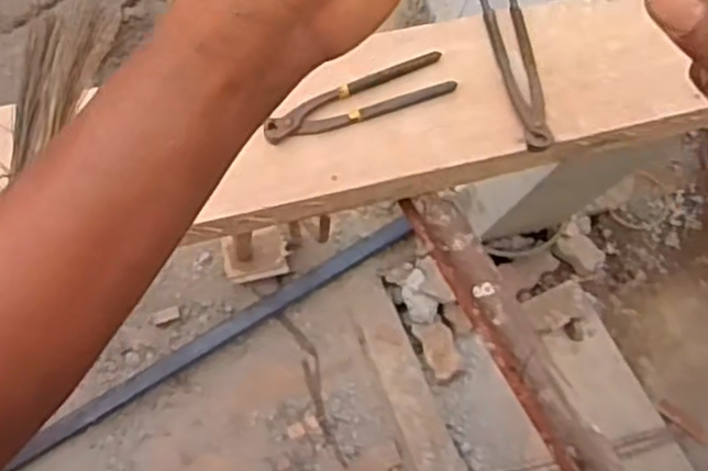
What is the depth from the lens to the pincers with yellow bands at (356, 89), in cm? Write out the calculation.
Edge pixels: (268, 143), (454, 80)
Real size parallel to the image plane: about 22.5 cm
Apparent size = sqrt((454 - 268)^2 + (143 - 80)^2) = 196 px
Focal length: about 750 px
Distance = focal length * real size / apparent size = 750 * 22.5 / 196 = 86.1 cm
